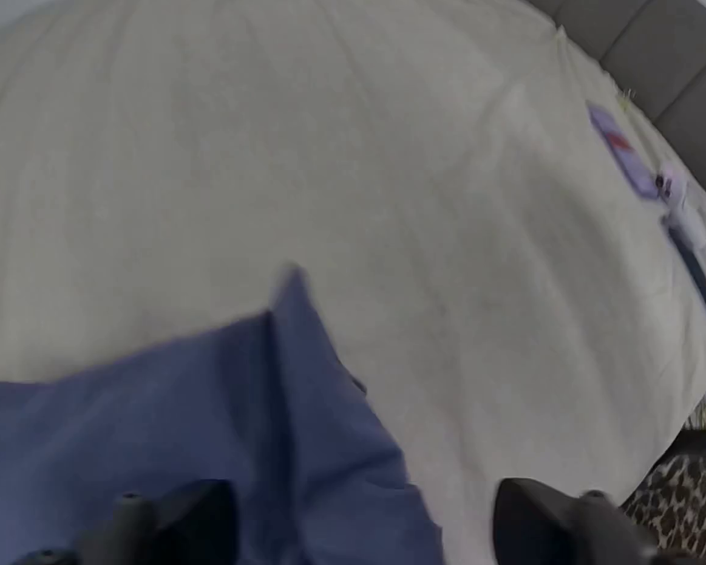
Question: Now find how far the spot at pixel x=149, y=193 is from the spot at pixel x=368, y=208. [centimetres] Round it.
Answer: 14 cm

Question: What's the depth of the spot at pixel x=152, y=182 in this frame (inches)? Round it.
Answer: 7 in

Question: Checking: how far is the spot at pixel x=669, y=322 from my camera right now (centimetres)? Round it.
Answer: 25 cm

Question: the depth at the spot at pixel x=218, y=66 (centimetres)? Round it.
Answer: 25 cm

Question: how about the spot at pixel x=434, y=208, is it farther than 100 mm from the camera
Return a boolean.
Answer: true

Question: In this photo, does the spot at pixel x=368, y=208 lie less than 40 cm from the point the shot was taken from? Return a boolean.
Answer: true

